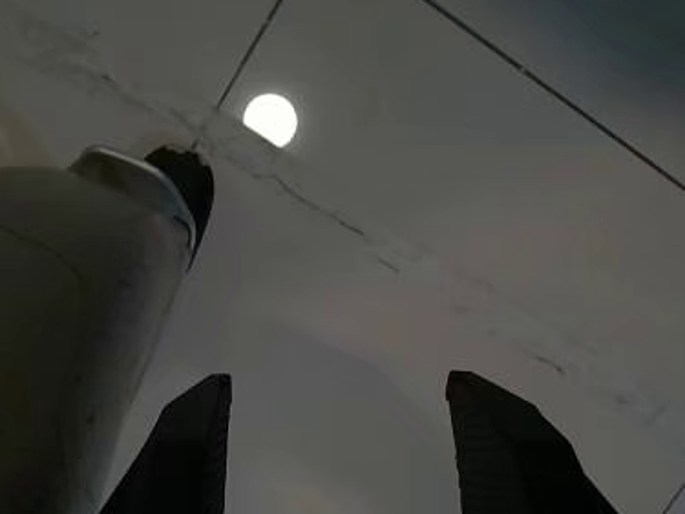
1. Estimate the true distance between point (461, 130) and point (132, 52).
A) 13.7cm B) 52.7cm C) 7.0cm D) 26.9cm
D) 26.9cm
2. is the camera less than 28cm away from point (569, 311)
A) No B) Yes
A) No
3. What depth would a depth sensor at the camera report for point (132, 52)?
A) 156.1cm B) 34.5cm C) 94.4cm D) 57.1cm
D) 57.1cm
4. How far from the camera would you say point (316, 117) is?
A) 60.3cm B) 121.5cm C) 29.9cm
A) 60.3cm
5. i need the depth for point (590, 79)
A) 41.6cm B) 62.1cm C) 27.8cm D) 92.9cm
B) 62.1cm
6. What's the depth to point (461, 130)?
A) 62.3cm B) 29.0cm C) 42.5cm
A) 62.3cm
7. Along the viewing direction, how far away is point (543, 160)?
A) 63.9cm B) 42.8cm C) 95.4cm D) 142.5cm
A) 63.9cm
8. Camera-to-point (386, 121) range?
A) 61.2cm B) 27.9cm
A) 61.2cm
